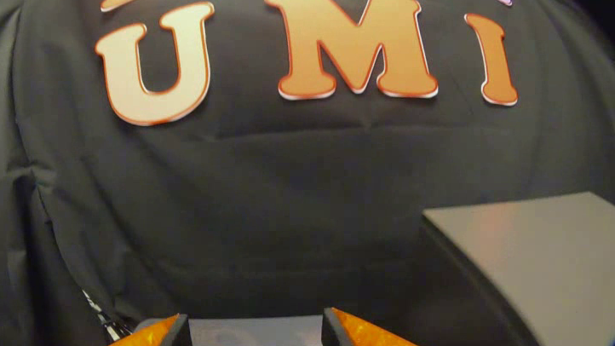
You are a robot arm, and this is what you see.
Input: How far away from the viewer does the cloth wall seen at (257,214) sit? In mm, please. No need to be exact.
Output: ~652 mm
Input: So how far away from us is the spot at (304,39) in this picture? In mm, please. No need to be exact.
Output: ~555 mm
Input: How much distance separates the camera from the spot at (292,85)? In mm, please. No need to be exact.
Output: ~580 mm
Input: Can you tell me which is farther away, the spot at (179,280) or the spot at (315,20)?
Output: the spot at (179,280)
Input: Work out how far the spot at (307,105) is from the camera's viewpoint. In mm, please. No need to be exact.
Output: ~595 mm
